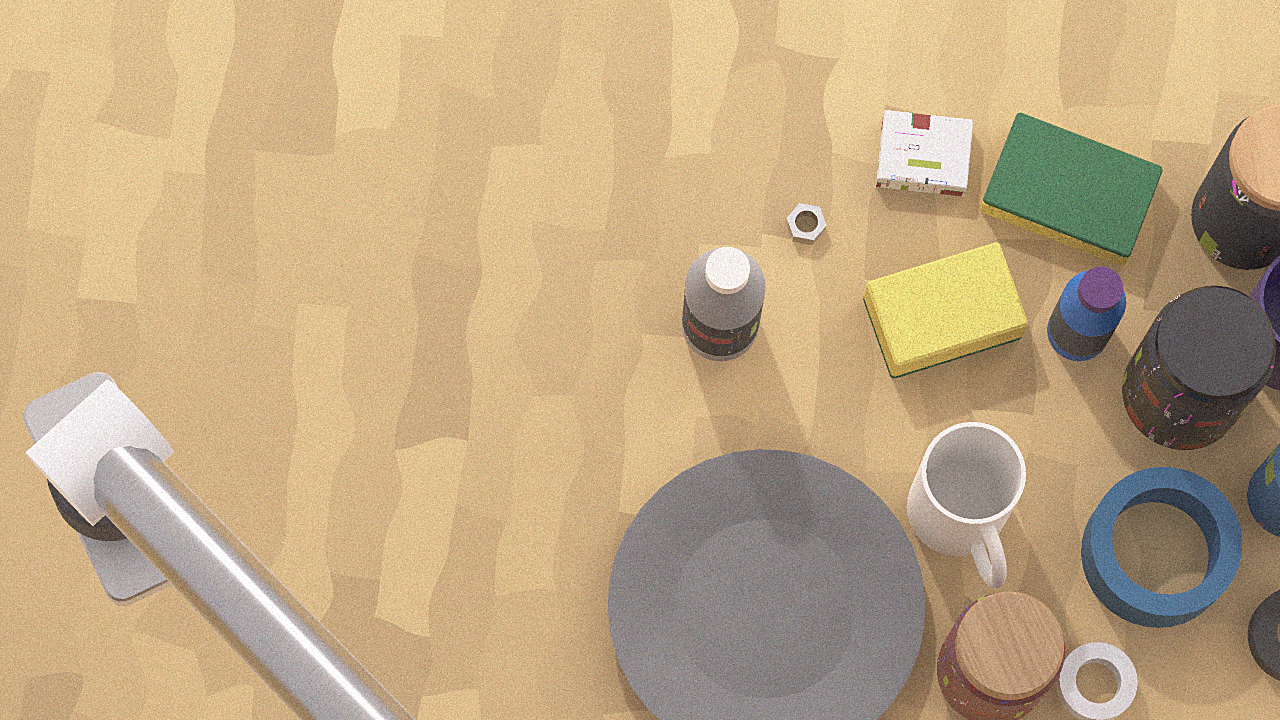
Along the viewing direction, how far away is the point at (910,130) (m)? Leave out the unit.
2.43
What is the depth value of the box at (924,153) (m)? Leave out the unit.
2.43
Is distance camera to the sponge at (945,310) smaller than 5 m? Write 1 for yes and 0 for no.
1
what is distance of the point at (923,617) to the camera
Report lengths in m. Leave out the unit.
2.34
